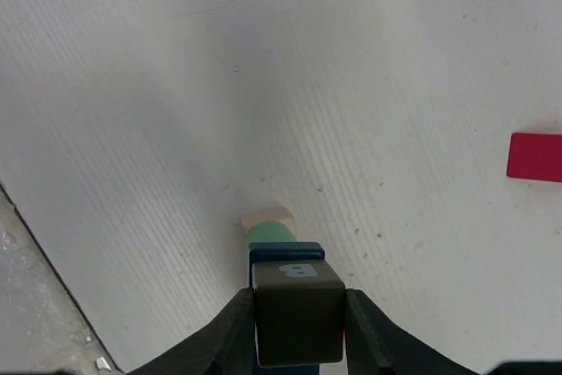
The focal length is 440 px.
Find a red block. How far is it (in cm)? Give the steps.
Location: (540, 156)
Edges: (544, 179), (548, 134)
Apparent span = √((548 - 544)² + (179 - 134)²) = 45 px
True span ≈ 2.9 cm
Depth = focal length × true span / apparent span = 440 × 2.9 / 45 = 28.4 cm
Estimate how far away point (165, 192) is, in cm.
25.5
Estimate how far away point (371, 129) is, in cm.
27.0
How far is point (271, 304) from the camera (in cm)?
13.9
